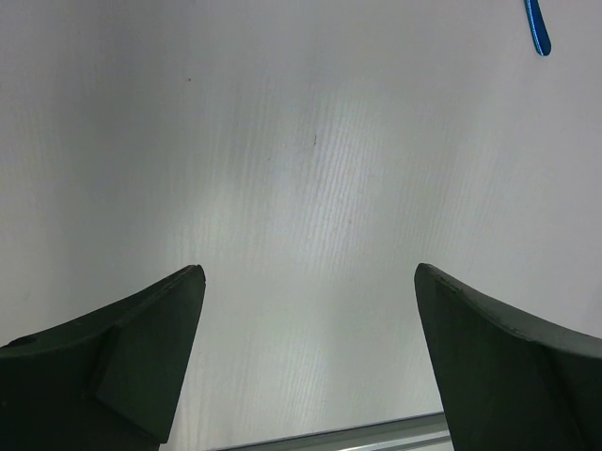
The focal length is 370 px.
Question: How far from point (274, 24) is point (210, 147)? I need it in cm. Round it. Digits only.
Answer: 8

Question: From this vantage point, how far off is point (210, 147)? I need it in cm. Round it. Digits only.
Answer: 22

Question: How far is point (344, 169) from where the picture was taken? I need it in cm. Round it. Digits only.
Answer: 25

